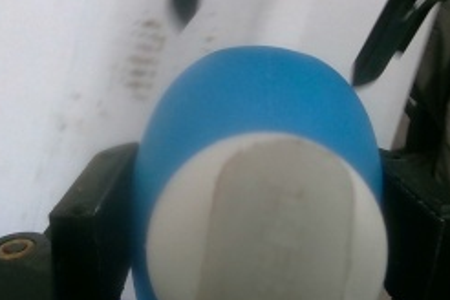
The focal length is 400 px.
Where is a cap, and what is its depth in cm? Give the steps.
Position in the image: (267, 246)
Opposite edges: (147, 250), (385, 250)
Span in the image = 385 - 147 = 238 px
Physical span ≈ 4.2 cm
Depth = focal length · physical span / span in the image = 400 · 4.2 / 238 = 7.1 cm
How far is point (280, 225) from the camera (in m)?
0.067
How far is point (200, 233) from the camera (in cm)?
6.8
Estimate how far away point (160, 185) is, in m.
0.079
